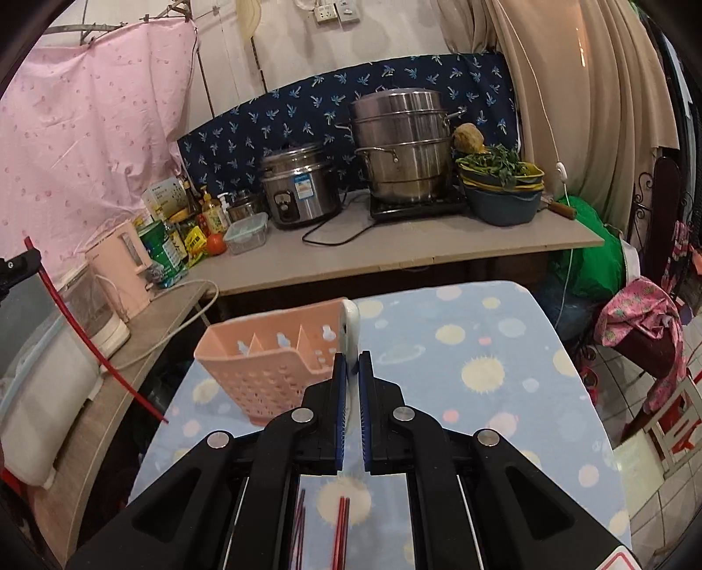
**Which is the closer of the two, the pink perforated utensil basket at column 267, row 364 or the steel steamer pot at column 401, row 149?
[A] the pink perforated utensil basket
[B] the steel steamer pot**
[A] the pink perforated utensil basket

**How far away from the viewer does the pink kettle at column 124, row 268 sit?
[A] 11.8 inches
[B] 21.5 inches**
[B] 21.5 inches

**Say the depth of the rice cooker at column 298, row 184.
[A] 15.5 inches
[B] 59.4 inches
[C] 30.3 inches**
[C] 30.3 inches

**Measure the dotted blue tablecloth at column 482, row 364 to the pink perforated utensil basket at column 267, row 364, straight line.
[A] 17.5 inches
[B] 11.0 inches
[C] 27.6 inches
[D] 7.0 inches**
[B] 11.0 inches

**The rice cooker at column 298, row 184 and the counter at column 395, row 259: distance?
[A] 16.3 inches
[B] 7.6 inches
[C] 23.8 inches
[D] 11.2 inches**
[A] 16.3 inches

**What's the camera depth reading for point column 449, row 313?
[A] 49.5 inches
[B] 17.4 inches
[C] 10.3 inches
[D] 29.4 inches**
[B] 17.4 inches

